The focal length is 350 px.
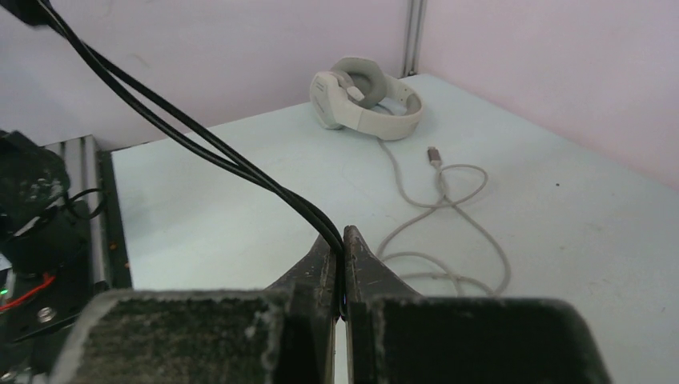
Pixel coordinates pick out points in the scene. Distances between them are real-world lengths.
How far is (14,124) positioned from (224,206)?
403 mm

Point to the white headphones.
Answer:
(363, 105)

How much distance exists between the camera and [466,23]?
0.72m

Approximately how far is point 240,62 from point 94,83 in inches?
10.04

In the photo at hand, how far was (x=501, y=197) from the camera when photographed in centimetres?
49.0

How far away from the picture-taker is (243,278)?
38.3 centimetres

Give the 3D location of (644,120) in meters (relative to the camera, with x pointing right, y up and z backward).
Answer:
(0.451, 0.108, -0.509)

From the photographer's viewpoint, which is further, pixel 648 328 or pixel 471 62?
pixel 471 62

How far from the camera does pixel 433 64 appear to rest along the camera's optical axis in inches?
32.91

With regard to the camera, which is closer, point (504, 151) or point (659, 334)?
point (659, 334)

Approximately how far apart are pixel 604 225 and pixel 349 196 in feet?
1.11

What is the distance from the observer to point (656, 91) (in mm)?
488

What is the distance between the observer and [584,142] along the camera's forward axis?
59.1 cm

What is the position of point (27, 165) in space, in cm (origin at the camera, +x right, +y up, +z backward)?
(-29.3, 2.5, -31.7)

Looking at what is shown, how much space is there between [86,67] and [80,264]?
1.184 ft

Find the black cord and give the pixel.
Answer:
(200,136)

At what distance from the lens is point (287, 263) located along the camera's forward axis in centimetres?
39.9

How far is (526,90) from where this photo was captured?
0.65 metres
